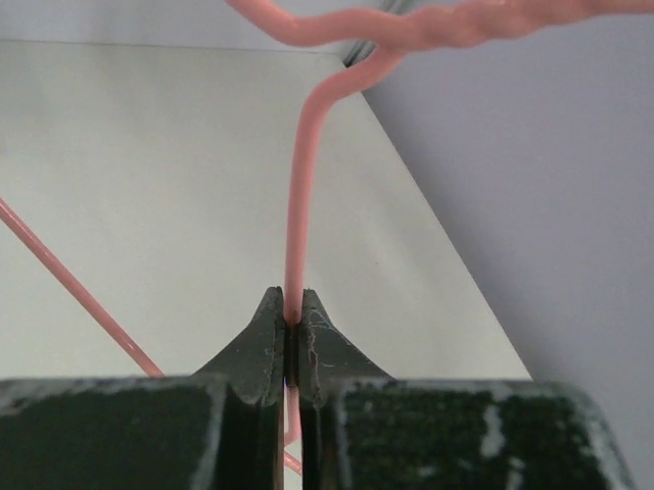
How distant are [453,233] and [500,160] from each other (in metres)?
0.156

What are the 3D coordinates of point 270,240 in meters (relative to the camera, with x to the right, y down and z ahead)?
(-0.075, -0.006, 0.574)

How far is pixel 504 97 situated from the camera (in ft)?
2.299

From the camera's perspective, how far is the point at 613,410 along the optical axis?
682mm

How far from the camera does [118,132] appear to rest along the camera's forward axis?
21.01 inches

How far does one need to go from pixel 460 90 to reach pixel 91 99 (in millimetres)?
570

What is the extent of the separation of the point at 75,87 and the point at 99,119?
5.5cm

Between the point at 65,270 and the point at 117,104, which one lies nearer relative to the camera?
the point at 65,270

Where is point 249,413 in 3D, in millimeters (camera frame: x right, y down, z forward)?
(-8, 17, 43)

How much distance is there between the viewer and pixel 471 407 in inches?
1.33

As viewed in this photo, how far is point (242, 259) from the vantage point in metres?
0.540

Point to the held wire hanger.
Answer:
[305, 194]

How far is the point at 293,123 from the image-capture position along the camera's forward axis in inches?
27.70

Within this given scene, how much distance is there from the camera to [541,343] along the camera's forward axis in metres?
0.743

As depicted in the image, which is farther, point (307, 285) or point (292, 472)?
point (307, 285)

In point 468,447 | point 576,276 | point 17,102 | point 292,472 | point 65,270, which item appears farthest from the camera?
point 576,276

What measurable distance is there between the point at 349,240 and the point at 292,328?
0.537 m

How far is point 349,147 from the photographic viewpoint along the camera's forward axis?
2.443ft
